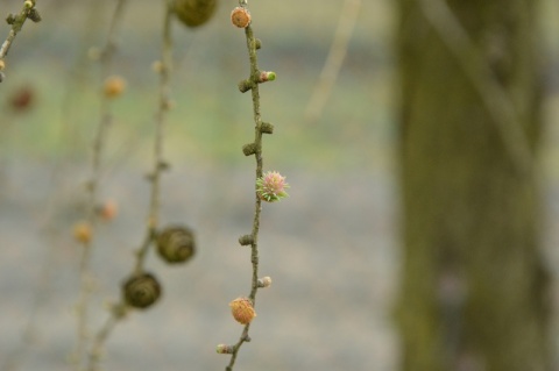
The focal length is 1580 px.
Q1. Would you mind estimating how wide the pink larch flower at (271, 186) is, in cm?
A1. 1.3 centimetres

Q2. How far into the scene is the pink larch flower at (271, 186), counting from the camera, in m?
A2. 0.666 metres

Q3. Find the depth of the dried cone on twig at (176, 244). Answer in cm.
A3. 83.9 centimetres

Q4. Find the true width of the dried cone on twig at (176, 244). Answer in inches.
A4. 0.8 inches

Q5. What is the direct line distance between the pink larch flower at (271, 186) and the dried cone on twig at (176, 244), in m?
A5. 0.183 metres

